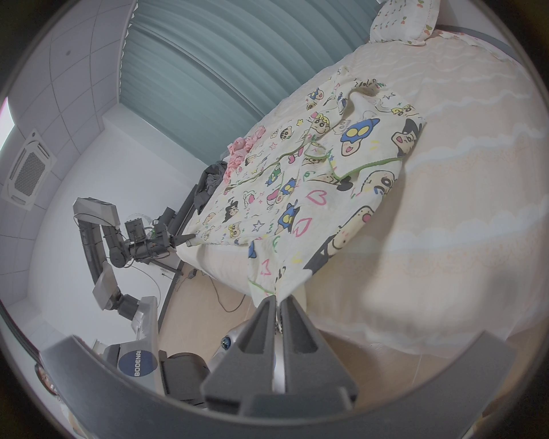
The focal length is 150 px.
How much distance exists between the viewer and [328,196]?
138 mm

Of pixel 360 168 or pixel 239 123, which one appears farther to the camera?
pixel 239 123

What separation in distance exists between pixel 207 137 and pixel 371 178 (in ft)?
8.162

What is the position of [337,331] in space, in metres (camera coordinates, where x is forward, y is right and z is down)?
(0.102, 0.054, 0.095)

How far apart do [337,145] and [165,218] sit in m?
2.726

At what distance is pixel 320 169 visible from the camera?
7.29 inches

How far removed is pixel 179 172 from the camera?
2303 millimetres

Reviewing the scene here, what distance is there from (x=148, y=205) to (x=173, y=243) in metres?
2.501

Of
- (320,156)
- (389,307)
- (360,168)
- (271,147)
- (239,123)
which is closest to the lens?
(389,307)

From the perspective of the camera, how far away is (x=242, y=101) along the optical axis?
1399mm

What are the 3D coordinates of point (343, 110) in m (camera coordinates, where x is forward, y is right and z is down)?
(0.216, 0.127, -0.201)

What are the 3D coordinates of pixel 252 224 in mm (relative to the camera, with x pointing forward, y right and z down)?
(268, -40, 9)

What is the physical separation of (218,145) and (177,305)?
250.0 centimetres

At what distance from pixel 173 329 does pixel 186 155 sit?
2766 millimetres

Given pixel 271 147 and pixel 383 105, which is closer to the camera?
pixel 383 105

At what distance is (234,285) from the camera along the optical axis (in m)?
0.269

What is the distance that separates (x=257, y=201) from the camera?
0.990 ft

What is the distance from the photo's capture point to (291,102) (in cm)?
74.6

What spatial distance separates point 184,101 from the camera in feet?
4.717

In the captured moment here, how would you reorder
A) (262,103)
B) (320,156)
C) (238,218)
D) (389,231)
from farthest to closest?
(262,103), (238,218), (320,156), (389,231)

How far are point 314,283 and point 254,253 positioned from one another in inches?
3.47

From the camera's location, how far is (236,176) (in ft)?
1.782

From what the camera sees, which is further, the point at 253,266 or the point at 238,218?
the point at 238,218
